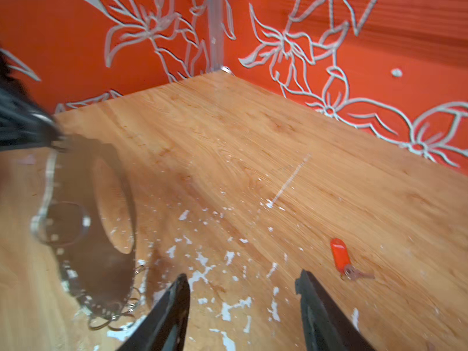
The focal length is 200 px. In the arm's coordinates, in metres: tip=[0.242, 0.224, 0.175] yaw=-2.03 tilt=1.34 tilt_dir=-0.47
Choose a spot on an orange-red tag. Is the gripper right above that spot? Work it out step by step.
Orange-red tag: pixel (338, 246)
Where the gripper would land: below the picture
Gap right in the picture ~ 0.136 m
Gap up in the picture ~ 0.114 m
Picture right, in the arm's axes = (cos(yaw), sin(yaw)) = (cos(-2.03), sin(-2.03)) = (-0.443, -0.896)
Picture up, in the arm's axes = (-sin(yaw), cos(yaw)) = (0.896, -0.443)
Move = gap right * picture right + gap up * picture up = 0.136 * (-0.443, -0.896) + 0.114 * (0.896, -0.443) = (0.042, -0.172) m
New position = tip + move = (0.242, 0.224) + (0.042, -0.172) = (0.284, 0.052) m
Distance to move = sqrt(0.042**2 + (-0.172)**2) = 0.177 m
Lined up (within 0.02 m)? 0.177 >= 0.02, so no
